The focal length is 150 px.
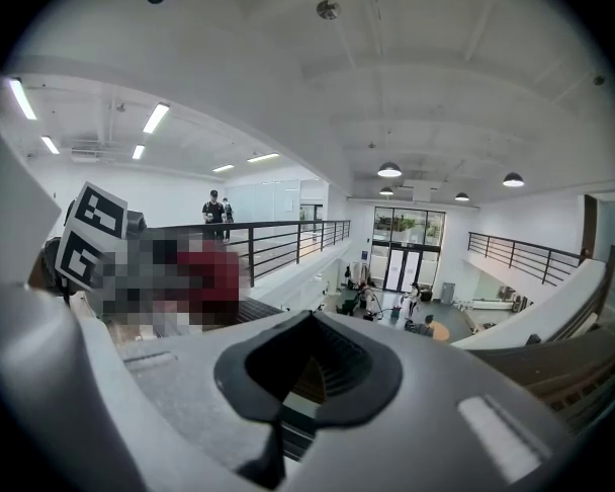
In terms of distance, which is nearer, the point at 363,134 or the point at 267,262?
the point at 267,262

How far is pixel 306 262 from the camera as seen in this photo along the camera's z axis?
3.20 meters

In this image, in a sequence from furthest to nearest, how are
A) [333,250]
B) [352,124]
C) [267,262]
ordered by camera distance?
1. [333,250]
2. [352,124]
3. [267,262]

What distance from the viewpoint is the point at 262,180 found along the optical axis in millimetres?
5631

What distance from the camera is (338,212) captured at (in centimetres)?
579.9

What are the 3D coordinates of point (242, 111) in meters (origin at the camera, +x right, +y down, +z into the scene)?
(-0.700, -1.389, 1.203)

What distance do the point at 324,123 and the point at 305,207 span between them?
5.66m

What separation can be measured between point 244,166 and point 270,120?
5062mm

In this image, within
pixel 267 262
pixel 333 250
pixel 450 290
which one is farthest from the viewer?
pixel 450 290

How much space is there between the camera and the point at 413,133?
9.388 feet

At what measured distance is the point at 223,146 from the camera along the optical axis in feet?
14.68

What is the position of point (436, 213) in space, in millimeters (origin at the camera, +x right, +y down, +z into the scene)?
(6102, -1482, 5815)

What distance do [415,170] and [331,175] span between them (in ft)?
12.74

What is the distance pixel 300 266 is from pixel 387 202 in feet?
18.26

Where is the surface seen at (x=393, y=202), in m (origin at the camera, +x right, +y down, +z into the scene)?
(3.903, -1.911, 6.164)

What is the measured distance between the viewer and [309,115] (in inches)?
89.44

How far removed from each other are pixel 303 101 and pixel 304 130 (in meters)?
0.53

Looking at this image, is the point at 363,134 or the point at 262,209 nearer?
the point at 363,134

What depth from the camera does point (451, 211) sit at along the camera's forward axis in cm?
529.5

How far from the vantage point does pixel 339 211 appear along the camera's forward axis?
5857 mm

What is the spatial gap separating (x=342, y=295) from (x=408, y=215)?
4.96 m

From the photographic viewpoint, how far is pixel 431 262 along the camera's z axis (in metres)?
6.26
